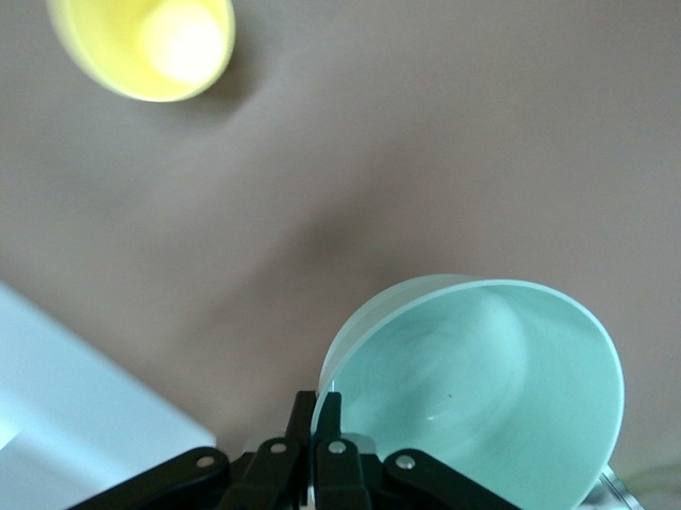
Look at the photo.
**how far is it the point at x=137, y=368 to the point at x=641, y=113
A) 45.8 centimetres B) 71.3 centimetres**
A

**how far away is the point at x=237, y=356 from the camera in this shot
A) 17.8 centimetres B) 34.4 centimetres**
B

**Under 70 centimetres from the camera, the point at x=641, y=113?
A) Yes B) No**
A

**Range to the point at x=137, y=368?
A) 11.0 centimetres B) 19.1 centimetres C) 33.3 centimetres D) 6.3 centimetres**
C

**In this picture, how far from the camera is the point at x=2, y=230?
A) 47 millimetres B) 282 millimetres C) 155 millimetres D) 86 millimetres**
B

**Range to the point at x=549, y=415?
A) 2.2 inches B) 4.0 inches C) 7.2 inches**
C

